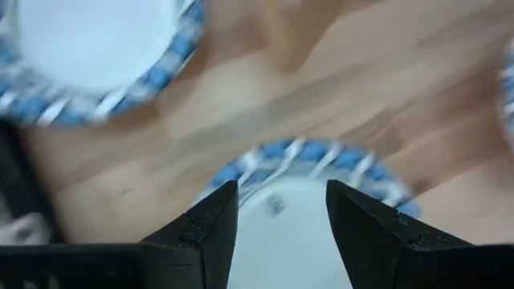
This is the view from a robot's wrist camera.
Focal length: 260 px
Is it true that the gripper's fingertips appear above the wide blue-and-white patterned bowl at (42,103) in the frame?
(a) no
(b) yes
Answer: a
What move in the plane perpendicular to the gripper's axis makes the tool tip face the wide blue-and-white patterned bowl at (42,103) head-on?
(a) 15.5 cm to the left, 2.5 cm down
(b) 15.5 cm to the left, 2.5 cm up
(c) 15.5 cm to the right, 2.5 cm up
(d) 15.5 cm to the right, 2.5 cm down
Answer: b
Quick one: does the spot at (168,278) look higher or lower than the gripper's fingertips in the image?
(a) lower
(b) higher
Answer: a
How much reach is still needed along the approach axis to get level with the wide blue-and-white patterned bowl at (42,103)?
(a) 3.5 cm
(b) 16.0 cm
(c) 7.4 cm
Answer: c
